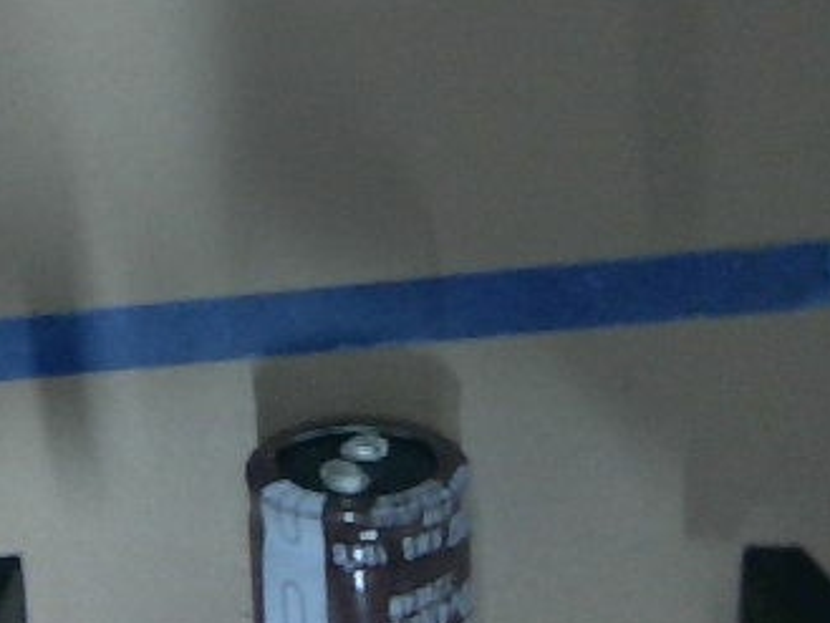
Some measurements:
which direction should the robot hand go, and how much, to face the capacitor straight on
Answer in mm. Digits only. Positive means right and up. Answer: -2, +15
